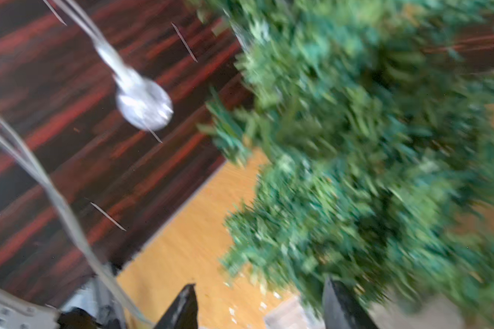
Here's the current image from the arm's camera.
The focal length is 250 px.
**Question:** What tool-frame translation puts the tip on the tree, in centimetres? Round it. Tell me briefly.
**Answer:** Looks like 5 centimetres right, 5 centimetres up and 4 centimetres forward.

